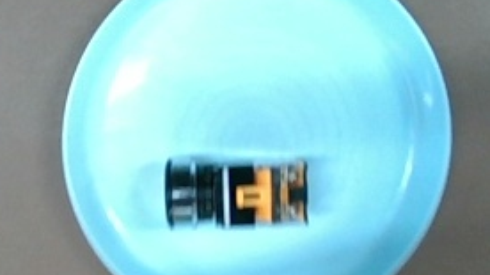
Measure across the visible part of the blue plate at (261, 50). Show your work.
Physical size ≈ 18.5 cm
Edges: (63, 138), (450, 138)
Size in pixels = 450 - 63 = 387 px
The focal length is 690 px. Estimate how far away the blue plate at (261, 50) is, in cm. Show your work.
Distance from the camera = focal length × physical size / size in pixels = 690 × 18.5 / 387 = 33.0 cm
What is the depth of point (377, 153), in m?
0.341
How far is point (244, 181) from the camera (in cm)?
31.7
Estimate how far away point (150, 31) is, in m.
0.327
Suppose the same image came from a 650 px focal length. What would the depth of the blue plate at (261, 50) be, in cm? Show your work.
Distance from the camera = focal length × physical size / size in pixels = 650 × 18.5 / 387 = 31.1 cm
